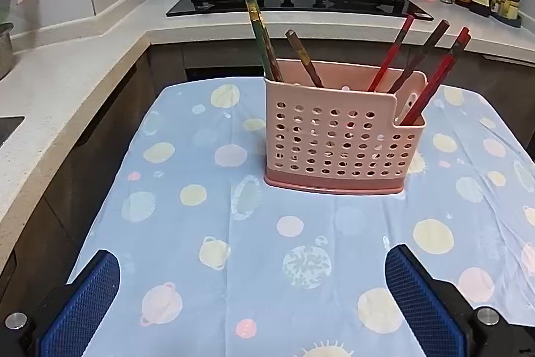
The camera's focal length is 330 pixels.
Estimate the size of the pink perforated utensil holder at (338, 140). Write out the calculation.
Physical size: about 15.7 cm
Edges: (339, 193), (347, 64)
Apparent size = sqrt((347 - 339)^2 + (193 - 64)^2) = 129 px
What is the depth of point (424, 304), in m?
0.078
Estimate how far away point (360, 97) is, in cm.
30.9
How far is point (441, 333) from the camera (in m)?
0.066
